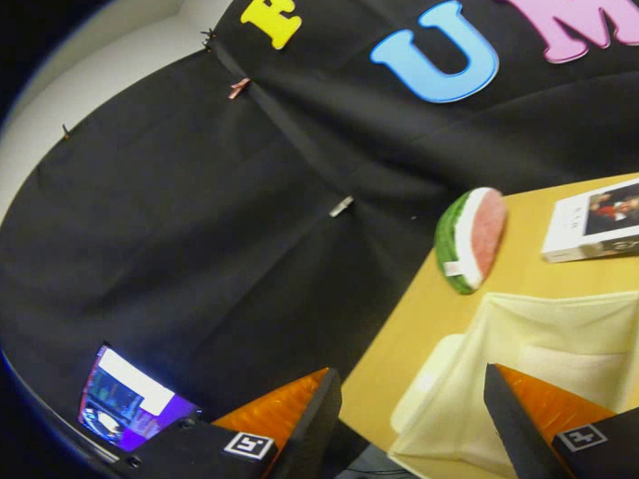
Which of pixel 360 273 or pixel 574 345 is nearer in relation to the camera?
pixel 574 345

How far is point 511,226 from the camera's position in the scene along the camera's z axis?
23.85 inches

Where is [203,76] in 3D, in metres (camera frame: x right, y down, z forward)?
(-0.508, -0.690, 0.900)

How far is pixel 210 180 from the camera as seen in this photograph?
2.895ft

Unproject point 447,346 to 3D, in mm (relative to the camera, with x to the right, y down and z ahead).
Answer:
(247, 252, 519)

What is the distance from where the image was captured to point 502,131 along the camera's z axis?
0.612m

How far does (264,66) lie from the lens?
882mm

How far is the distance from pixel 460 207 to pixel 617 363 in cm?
48.9

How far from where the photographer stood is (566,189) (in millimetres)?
508

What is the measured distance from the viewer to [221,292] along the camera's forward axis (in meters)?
0.851

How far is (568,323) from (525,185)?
0.597 m

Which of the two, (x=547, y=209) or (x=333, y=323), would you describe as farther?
(x=333, y=323)

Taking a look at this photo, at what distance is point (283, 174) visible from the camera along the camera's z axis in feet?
3.155

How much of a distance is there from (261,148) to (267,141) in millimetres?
38

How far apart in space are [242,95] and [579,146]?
3.555ft

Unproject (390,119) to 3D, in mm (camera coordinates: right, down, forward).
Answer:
(184, -408, 783)

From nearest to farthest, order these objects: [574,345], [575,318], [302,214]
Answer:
1. [575,318]
2. [574,345]
3. [302,214]

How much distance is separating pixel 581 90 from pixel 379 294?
958mm

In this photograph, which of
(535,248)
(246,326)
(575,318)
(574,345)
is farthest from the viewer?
(246,326)

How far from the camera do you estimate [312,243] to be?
38.18 inches

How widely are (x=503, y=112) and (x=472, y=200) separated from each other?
0.300 meters

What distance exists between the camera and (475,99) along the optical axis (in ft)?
1.956
